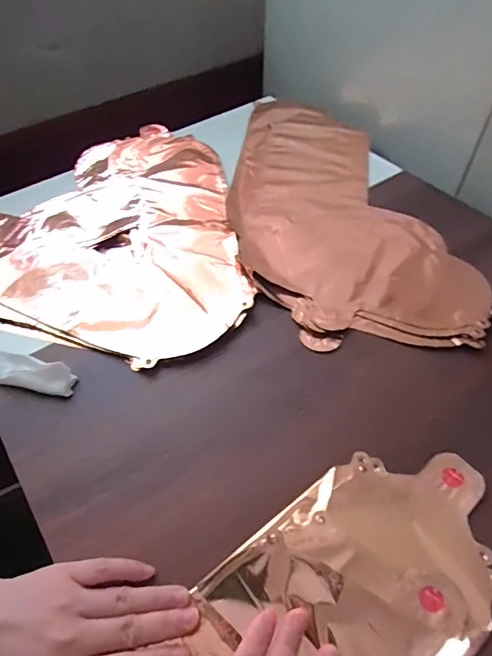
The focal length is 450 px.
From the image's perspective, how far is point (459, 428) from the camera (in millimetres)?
379

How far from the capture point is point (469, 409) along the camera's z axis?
39.1 centimetres

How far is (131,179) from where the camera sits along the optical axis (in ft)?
2.004

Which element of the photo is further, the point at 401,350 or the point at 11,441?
the point at 401,350

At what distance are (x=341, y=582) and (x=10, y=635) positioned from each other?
0.689 feet

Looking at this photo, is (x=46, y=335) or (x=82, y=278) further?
(x=82, y=278)

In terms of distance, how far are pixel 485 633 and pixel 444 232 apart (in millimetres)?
415

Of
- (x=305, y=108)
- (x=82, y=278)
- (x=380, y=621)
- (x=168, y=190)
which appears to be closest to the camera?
(x=380, y=621)

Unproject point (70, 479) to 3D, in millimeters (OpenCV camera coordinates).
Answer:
(-141, 122, 344)

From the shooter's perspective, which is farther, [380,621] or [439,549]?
[439,549]

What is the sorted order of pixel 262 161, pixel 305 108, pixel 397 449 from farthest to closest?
pixel 305 108, pixel 262 161, pixel 397 449

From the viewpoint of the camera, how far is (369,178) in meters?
0.630

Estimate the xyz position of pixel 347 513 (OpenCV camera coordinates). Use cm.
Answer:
(7.3, 13.6, 32.6)

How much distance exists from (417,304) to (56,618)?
0.413 meters

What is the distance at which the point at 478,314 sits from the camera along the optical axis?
45.5 centimetres

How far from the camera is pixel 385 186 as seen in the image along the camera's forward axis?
24.43 inches

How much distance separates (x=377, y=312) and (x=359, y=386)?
3.73 inches

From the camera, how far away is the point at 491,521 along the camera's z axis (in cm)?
33.2

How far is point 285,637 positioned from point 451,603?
0.109 meters

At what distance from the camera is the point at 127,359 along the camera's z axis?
41.4 cm

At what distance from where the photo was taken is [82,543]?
0.309m

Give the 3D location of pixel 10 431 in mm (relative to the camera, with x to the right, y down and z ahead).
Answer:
(-205, 90, 372)

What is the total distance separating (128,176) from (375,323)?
397mm
